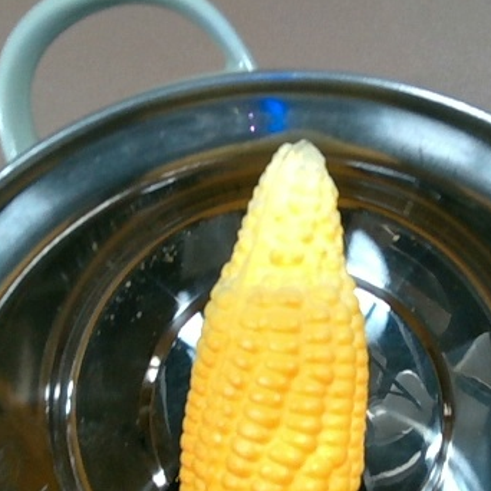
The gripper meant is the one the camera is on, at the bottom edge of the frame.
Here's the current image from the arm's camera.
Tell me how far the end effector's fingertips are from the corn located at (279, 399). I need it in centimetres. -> Looks like 5.9 centimetres.
